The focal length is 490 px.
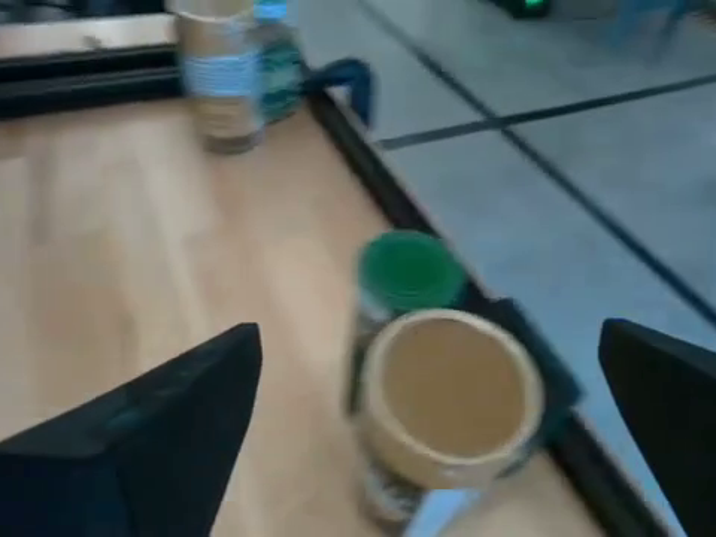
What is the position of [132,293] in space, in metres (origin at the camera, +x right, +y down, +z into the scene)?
(-0.143, 0.016, 0.315)

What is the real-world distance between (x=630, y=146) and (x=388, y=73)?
1132 mm

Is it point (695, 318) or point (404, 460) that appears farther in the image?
point (695, 318)

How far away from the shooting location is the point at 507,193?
1733mm

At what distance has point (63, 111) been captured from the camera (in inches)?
17.42

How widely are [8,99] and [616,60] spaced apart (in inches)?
117.70

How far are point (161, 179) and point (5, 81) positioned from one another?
19.7cm

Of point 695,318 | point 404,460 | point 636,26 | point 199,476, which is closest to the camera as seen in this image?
point 199,476

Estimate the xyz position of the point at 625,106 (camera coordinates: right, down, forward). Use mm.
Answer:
(1299, -784, 2280)

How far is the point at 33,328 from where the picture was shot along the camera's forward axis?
292 millimetres

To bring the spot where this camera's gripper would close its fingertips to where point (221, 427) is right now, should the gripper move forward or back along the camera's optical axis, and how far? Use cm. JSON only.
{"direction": "back", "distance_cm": 2.4}

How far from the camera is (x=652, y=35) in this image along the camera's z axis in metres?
2.909

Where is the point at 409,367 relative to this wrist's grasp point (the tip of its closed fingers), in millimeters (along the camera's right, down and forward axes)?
(3, 18, 69)

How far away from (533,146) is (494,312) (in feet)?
6.361

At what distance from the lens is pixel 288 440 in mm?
258

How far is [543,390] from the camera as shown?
19.7cm

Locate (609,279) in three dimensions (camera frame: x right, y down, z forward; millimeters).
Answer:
(792, 35, 1487)

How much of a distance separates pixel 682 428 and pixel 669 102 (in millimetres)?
2870

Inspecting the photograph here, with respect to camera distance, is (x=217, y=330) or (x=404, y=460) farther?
(x=217, y=330)

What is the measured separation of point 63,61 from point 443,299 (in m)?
0.459

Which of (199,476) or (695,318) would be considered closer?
(199,476)

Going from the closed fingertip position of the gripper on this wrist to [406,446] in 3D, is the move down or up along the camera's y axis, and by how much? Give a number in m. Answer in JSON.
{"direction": "down", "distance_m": 0.038}

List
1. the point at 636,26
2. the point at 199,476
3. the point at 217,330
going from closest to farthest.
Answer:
the point at 199,476
the point at 217,330
the point at 636,26

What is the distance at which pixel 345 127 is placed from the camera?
0.436 meters

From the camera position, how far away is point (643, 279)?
150.5cm

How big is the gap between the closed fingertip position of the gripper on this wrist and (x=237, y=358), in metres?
0.042

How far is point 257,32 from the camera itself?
1.223 ft
